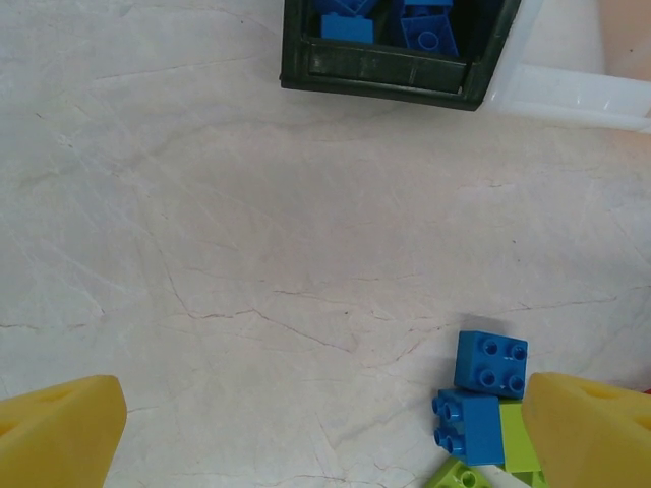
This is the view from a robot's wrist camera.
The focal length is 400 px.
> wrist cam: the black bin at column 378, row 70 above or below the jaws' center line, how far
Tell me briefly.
Target offset 6.3 centimeters up.
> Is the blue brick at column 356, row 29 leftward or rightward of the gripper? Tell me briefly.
Looks like right.
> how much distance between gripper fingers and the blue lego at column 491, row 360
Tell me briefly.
About 15.6 centimeters.
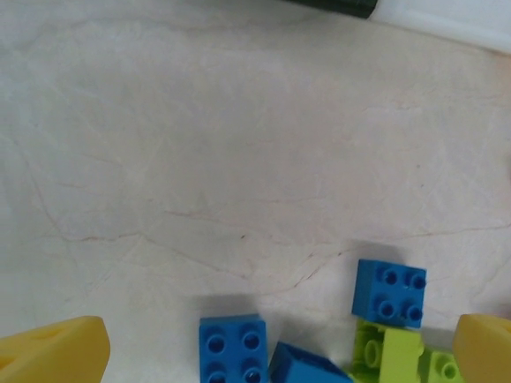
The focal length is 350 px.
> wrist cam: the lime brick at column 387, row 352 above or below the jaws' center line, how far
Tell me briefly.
Target offset 6.3 centimeters down.
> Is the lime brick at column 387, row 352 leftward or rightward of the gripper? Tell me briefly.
Looks like right.
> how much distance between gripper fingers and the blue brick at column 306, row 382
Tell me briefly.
About 7.8 centimeters.
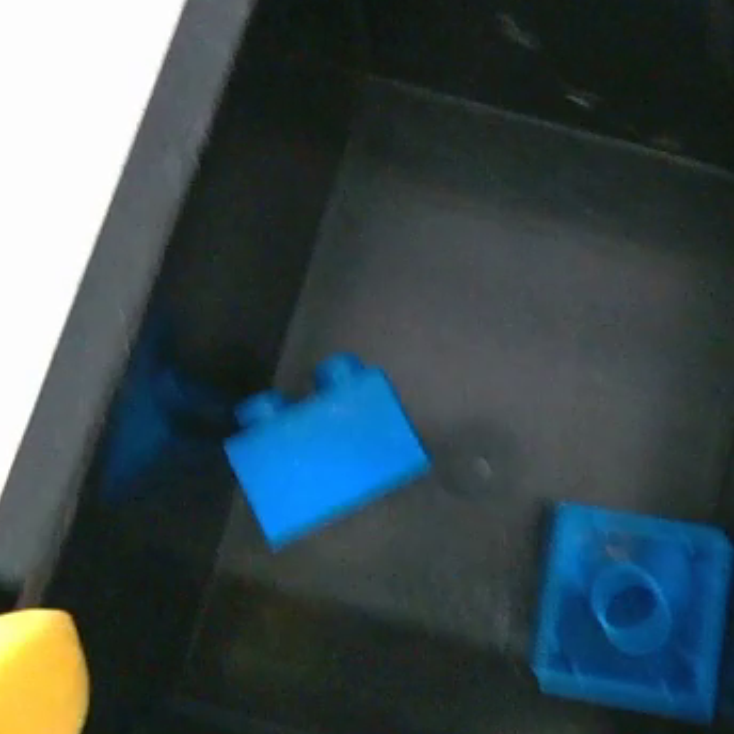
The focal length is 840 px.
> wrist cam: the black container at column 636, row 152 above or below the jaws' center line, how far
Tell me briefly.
Target offset 2.6 centimeters up.
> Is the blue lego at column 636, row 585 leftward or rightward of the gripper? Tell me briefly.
Looks like right.
